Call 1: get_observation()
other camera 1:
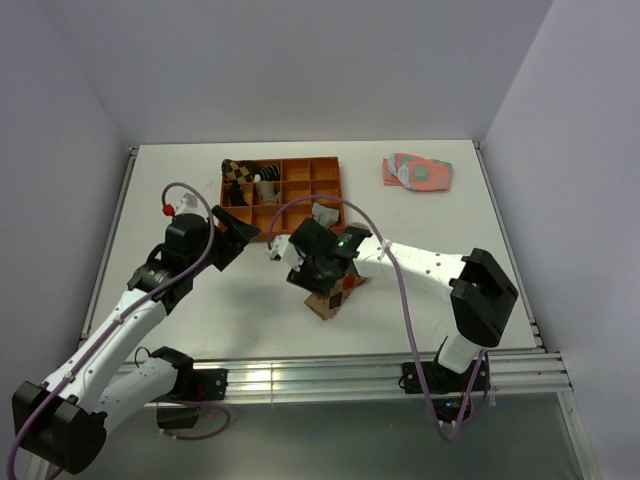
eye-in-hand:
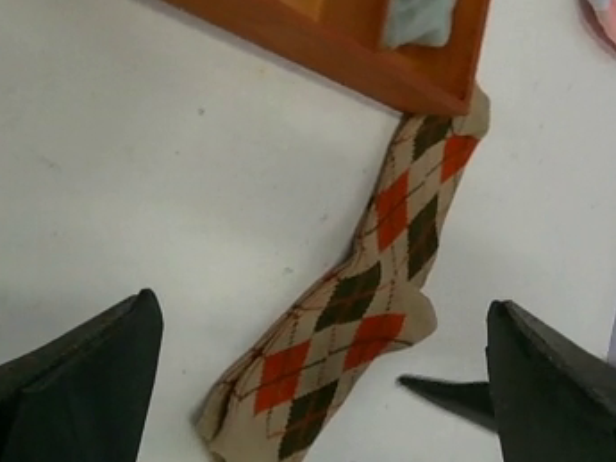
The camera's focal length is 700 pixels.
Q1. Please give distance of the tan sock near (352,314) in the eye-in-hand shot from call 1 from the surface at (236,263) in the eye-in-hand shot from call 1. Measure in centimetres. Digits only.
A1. 8.5

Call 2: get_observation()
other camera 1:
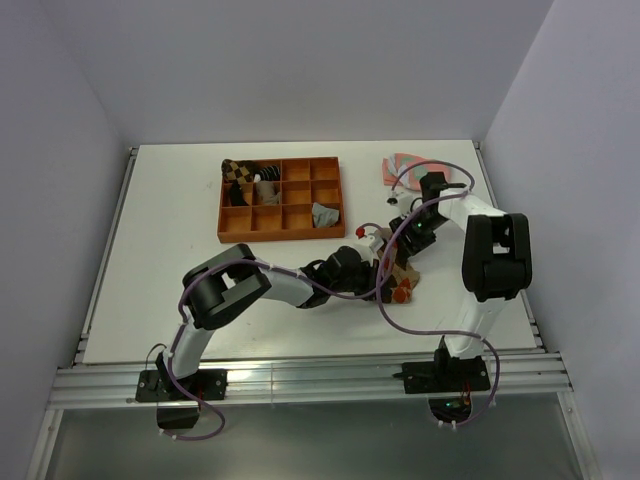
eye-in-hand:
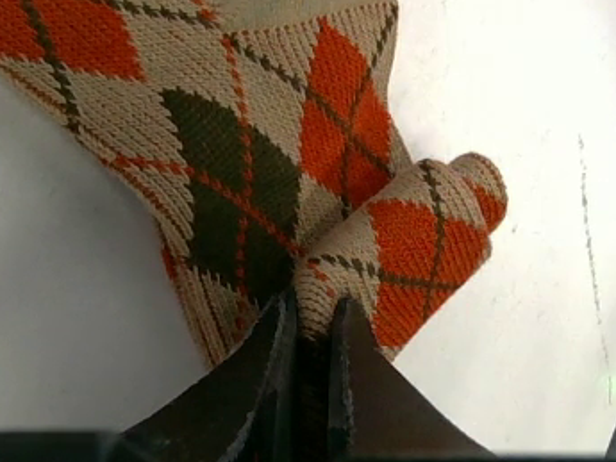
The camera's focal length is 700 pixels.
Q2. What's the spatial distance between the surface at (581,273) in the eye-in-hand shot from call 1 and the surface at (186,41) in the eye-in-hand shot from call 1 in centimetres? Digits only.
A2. 49.8

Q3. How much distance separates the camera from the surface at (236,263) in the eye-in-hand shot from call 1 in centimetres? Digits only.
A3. 36.0

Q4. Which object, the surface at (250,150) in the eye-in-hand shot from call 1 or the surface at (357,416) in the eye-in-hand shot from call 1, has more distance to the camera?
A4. surface at (357,416) in the eye-in-hand shot from call 1

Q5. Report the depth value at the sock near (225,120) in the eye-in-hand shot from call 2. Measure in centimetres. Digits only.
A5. 15.0

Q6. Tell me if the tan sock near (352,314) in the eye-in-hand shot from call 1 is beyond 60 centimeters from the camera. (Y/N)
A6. N

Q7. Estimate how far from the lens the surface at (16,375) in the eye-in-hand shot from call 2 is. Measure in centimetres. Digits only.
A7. 13.3

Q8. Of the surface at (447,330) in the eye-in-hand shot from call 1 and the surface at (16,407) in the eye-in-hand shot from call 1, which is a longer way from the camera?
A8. surface at (447,330) in the eye-in-hand shot from call 1

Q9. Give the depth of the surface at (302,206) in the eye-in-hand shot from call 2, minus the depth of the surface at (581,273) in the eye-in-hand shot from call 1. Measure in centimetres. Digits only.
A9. -51.5

